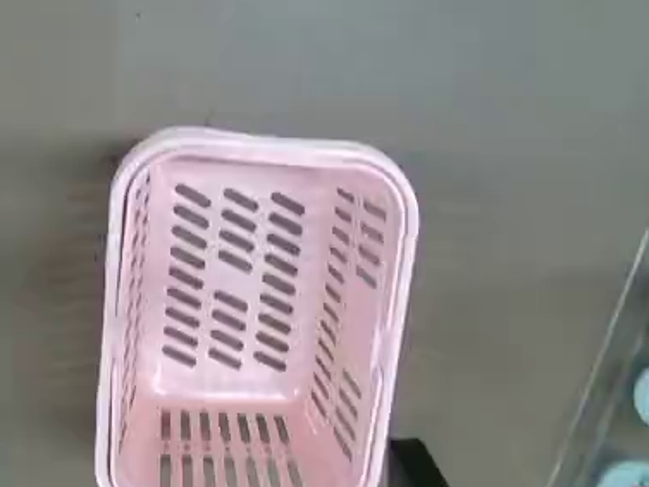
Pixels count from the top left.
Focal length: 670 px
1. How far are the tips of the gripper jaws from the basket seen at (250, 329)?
446 millimeters
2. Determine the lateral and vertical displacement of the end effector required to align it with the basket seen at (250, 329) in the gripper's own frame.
right by 21 millimeters, down by 104 millimeters
